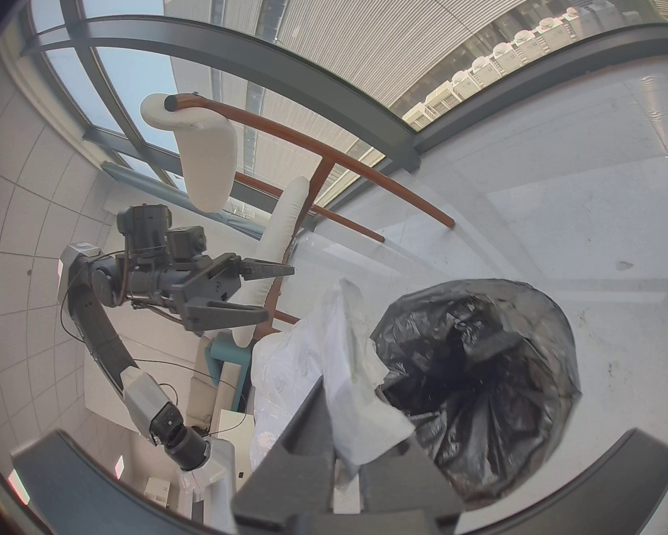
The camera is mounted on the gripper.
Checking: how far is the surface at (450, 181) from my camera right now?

59.5 centimeters

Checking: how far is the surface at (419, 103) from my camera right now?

65.0 centimeters

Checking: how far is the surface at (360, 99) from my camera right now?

69.2 centimeters

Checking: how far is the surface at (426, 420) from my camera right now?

17.5 centimeters

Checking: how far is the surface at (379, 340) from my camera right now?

27.8 centimeters

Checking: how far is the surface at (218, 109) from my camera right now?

32.8 centimeters

